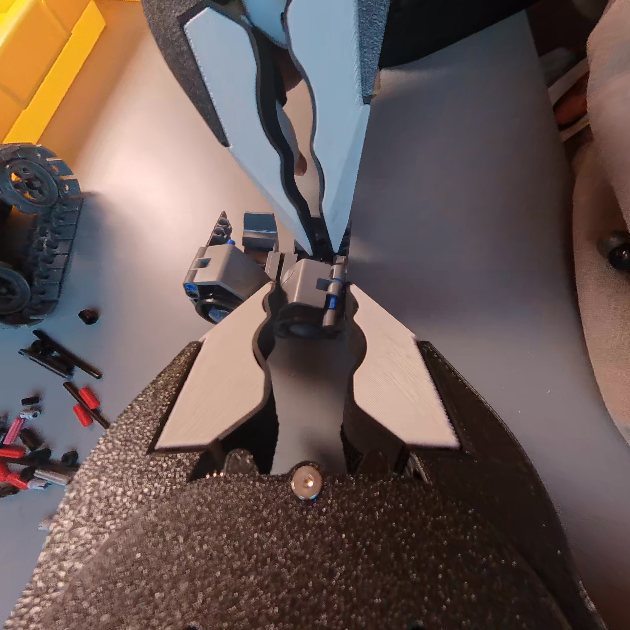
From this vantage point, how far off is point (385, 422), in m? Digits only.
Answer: 0.068
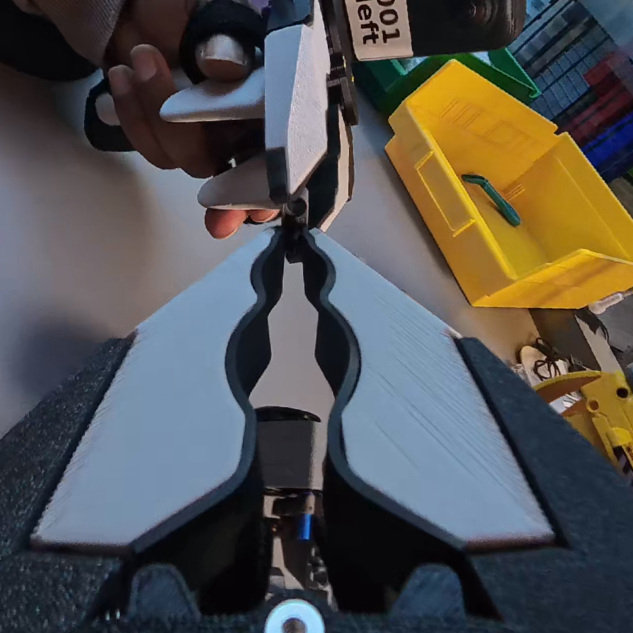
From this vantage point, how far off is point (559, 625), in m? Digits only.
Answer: 0.059
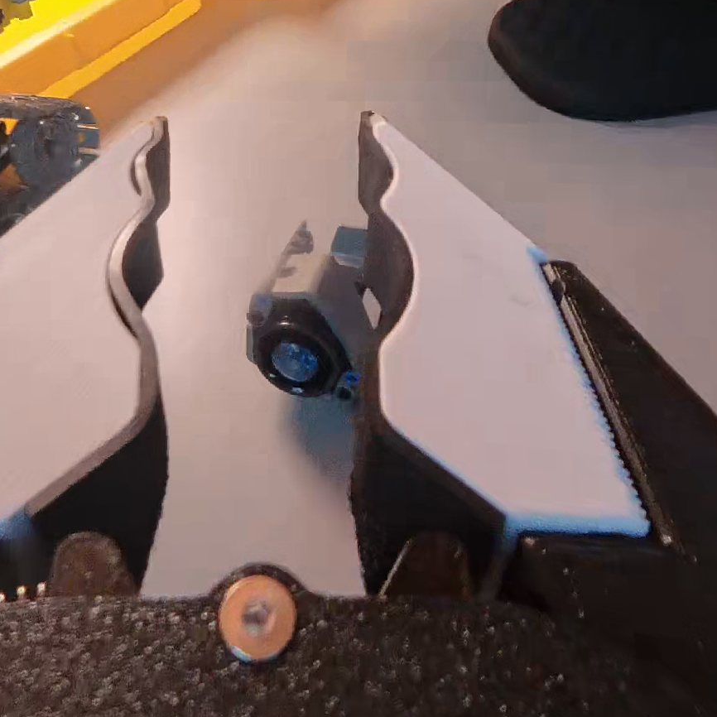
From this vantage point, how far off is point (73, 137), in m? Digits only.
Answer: 0.310
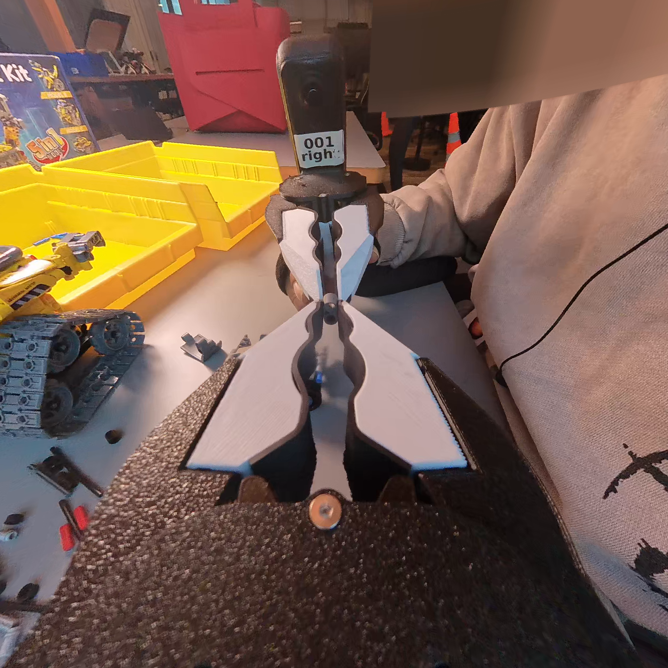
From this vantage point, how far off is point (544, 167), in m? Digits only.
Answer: 0.210
